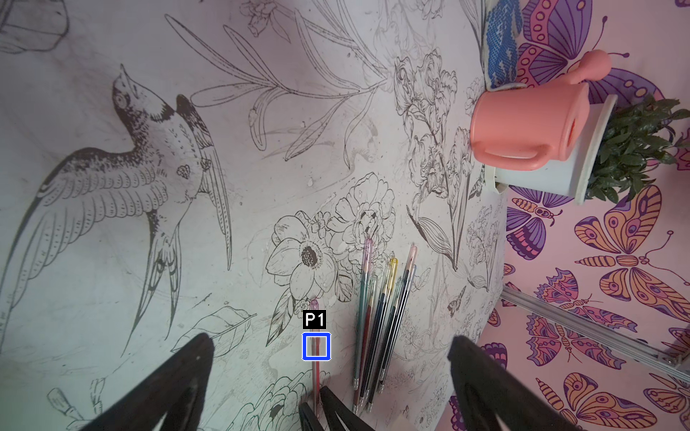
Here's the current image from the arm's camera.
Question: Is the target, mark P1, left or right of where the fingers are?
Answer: left

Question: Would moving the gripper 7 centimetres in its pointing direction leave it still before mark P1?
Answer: yep

